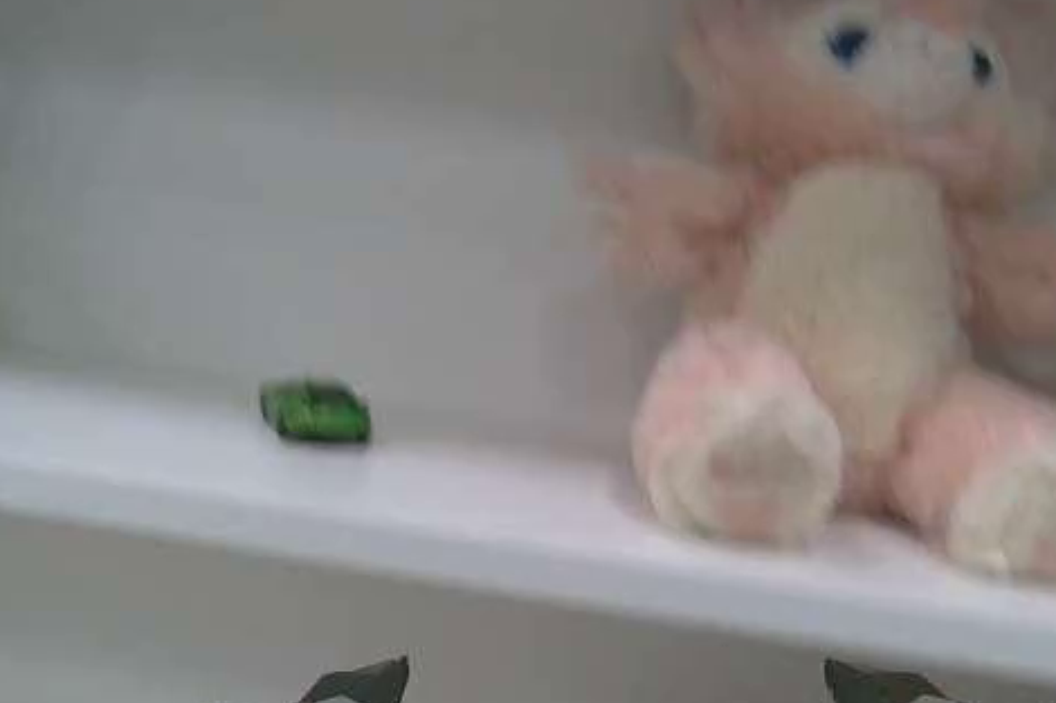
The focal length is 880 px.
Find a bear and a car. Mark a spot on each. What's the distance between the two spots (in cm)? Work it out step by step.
Bear: pixel (857, 290), depth ≈ 36.9 cm
Car: pixel (313, 409), depth ≈ 37.8 cm
Offset in the image plane ≈ 23.6 cm
Depth offset = 37.8 − 36.9 = 0.9 cm
Total distance = √(offset in the image plane² + depth offset²) = √(23.6² + 0.9²) = 23.6 cm
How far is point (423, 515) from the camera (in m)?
0.303
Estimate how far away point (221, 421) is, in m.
0.404
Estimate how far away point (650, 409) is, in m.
0.352
